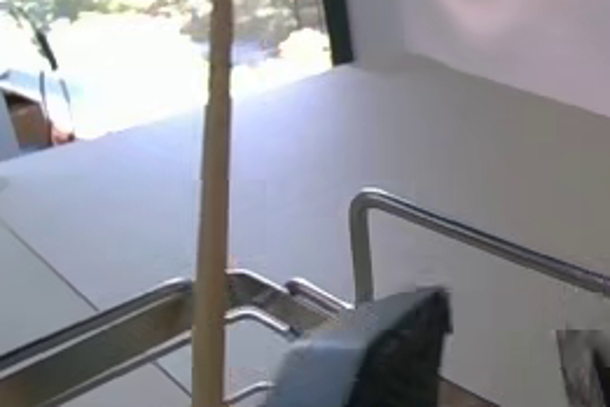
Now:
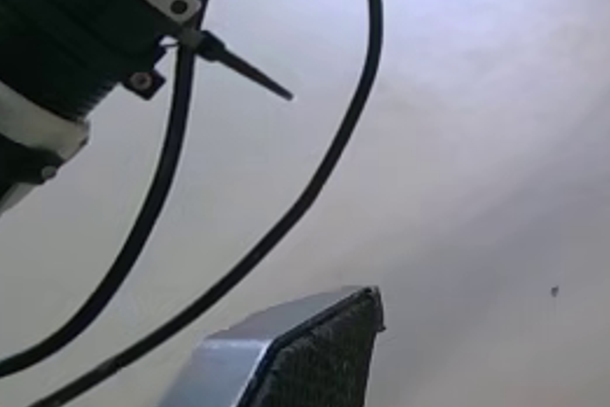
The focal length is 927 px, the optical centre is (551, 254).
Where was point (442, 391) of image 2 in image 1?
out of view
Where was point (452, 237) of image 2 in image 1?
out of view
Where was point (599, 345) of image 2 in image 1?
out of view
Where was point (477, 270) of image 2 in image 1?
out of view
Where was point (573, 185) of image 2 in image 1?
out of view
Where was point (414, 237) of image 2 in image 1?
out of view
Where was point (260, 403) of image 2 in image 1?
on the gripper
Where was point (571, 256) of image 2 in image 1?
out of view
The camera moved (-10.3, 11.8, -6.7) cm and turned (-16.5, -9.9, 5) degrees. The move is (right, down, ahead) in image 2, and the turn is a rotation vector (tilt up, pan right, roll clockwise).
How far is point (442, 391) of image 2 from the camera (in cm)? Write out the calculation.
In image 1: out of view, so can't triangulate
Depth ≈ 32.2 cm
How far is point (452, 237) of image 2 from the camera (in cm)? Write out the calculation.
In image 1: out of view, so can't triangulate
Depth ≈ 37.9 cm
